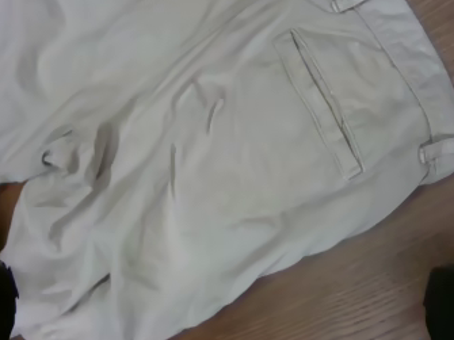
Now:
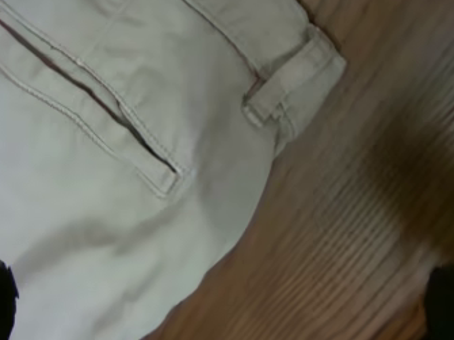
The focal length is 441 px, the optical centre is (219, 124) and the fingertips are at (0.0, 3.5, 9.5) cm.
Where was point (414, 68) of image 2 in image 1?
out of view
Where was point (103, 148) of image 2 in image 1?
[323, 140]
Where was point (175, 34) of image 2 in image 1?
[395, 99]
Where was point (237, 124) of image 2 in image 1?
[412, 156]
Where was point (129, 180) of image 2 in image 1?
[328, 164]
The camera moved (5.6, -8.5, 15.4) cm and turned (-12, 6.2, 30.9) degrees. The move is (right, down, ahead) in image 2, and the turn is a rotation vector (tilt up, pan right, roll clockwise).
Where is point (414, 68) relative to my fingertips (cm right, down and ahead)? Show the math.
Match in image 1: out of view, so can't triangulate
Depth by eye ~ 20.4 cm
Right of the camera = (x - centre x) * depth / focal length = (414 - 219) * 20.4 / 441 = 9.0 cm
Down from the camera = (y - centre y) * depth / focal length = (68 - 124) * 20.4 / 441 = -2.6 cm
Offset = (right, down, depth) - fingertips = (9.0, -2.6, 20.4) - (0.0, 3.5, 9.5) = (9.0, -6.1, 10.9) cm
Would closing now pinch that exact spot? no
